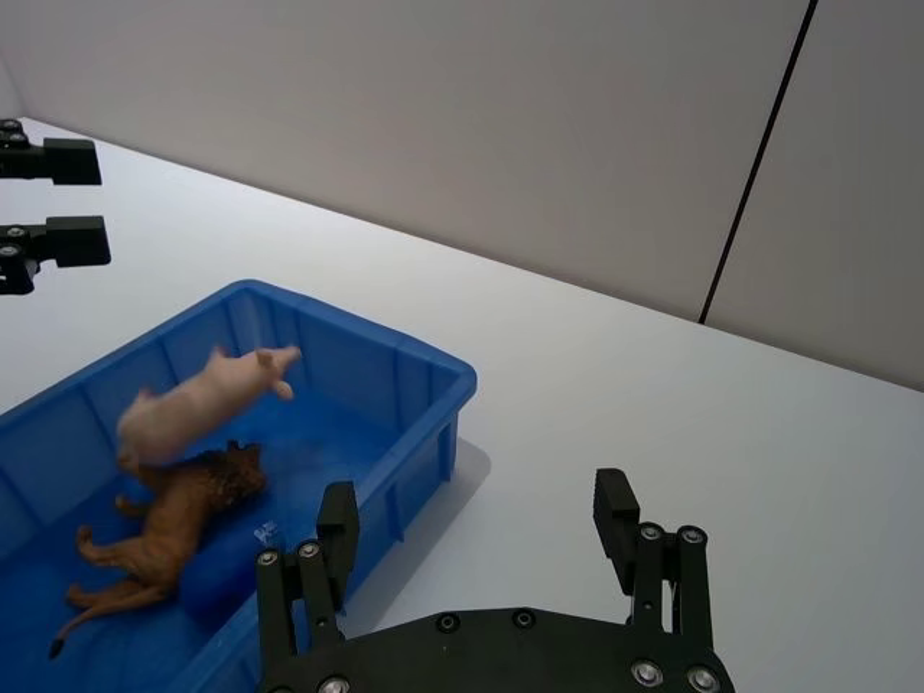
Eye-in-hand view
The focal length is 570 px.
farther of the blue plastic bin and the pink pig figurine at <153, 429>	The blue plastic bin
